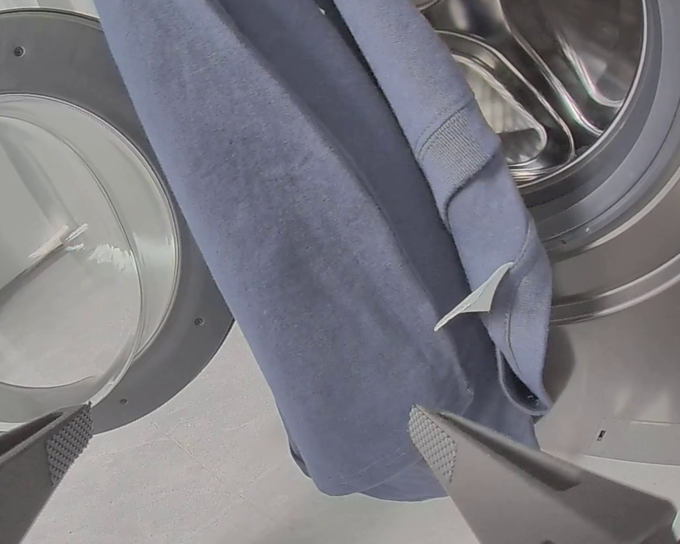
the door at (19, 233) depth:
21.9 centimeters
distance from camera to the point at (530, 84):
41.0 centimeters
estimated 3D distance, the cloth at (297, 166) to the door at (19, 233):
28.6 centimeters
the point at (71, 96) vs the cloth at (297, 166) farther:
the point at (71, 96)
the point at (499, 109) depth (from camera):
45.7 centimeters
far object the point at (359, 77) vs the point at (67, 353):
the point at (67, 353)
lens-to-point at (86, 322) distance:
28.3 centimeters
